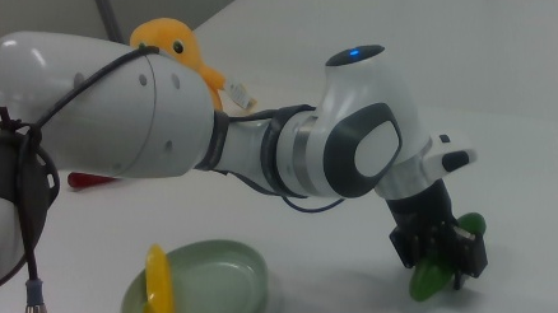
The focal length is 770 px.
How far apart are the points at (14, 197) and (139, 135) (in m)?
0.120
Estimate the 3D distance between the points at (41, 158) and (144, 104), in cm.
9.2
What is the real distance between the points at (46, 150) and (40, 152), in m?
0.026
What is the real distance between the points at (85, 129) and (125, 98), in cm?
3.7
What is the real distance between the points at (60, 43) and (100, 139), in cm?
7.6
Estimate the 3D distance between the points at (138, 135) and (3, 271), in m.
0.143
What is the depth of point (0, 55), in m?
0.557
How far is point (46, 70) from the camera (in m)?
0.555
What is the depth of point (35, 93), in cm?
54.9
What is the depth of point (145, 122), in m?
0.605
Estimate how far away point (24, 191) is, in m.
0.513
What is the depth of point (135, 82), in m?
0.600
